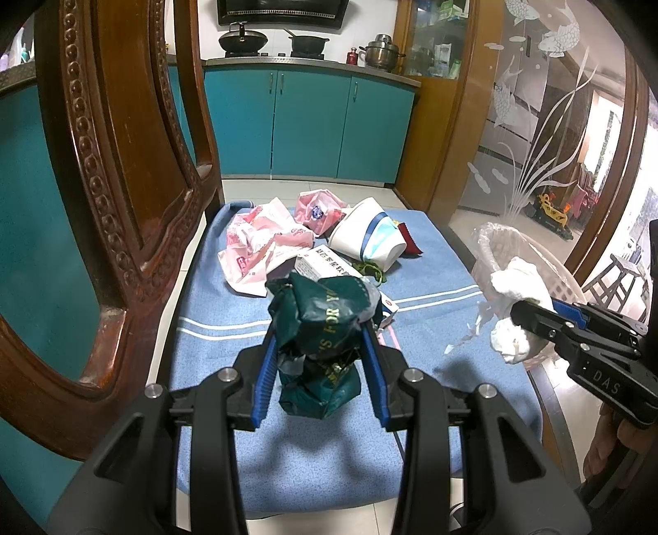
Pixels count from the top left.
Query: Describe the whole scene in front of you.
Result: Your gripper is at a green crumpled wrapper above a chair seat covered with a blue cloth, where pink wrappers, a paper cup and a small box are also lying. To the right, another gripper holds something white and crumpled over a pale mesh bin. Behind them is a kitchen with teal cabinets, dark pans on the counter and a decorated glass panel.
Query: The spot at (448, 240) vs the blue cloth at (432, 288): is the first one farther from the camera? (yes/no)
Result: Yes.
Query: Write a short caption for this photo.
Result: Gripper collecting crumpled litter in a kitchen
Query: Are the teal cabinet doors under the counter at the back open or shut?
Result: Shut
Query: How far off is the spot at (341, 79) from whoever took this picture?
Result: 113.9 cm.
Query: I'd like the distance from the camera to the crumpled dark green bag at (325, 317).
Result: 9.4 cm.
